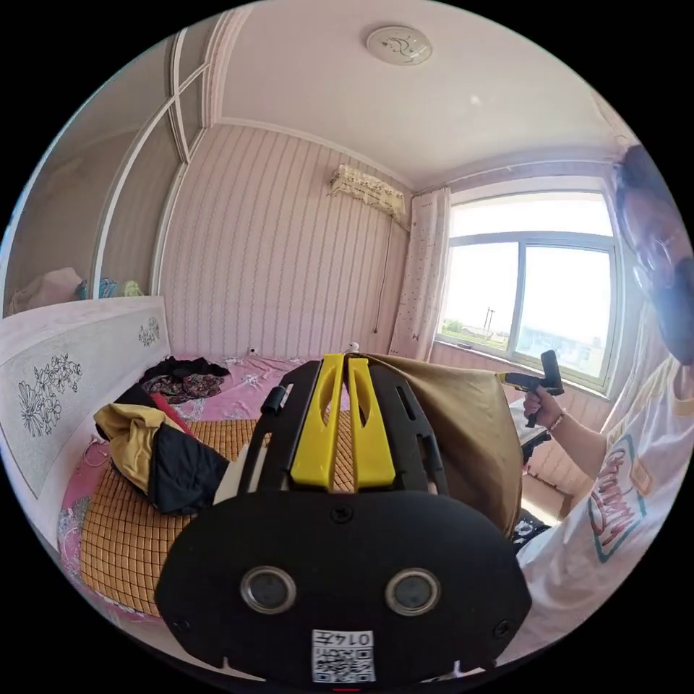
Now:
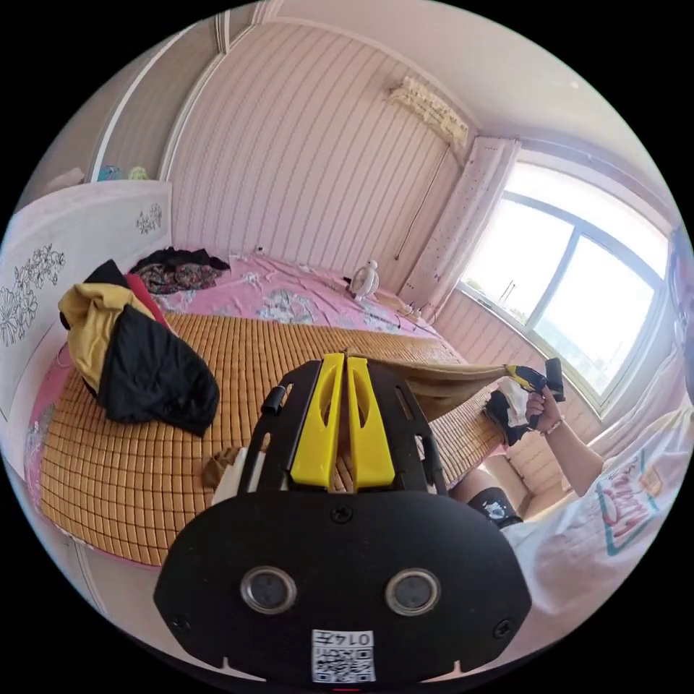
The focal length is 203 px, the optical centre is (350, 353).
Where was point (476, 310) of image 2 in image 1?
[458, 355]
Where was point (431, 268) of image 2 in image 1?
[407, 331]
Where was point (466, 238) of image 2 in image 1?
[430, 294]
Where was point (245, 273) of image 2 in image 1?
[244, 376]
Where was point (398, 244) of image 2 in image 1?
[373, 318]
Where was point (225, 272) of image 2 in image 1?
[226, 377]
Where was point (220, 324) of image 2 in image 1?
[234, 427]
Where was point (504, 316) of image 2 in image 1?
[485, 351]
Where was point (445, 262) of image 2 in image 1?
[418, 321]
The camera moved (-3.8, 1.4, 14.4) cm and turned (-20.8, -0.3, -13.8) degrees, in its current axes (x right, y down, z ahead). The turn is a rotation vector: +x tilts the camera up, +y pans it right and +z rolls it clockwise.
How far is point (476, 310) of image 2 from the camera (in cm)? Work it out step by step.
In image 1: (458, 355)
Lens distortion: too large to triangulate
Depth by eye: about 182.8 cm
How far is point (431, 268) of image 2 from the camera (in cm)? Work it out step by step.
In image 1: (407, 331)
Lens distortion: too large to triangulate
Depth by eye: about 217.2 cm
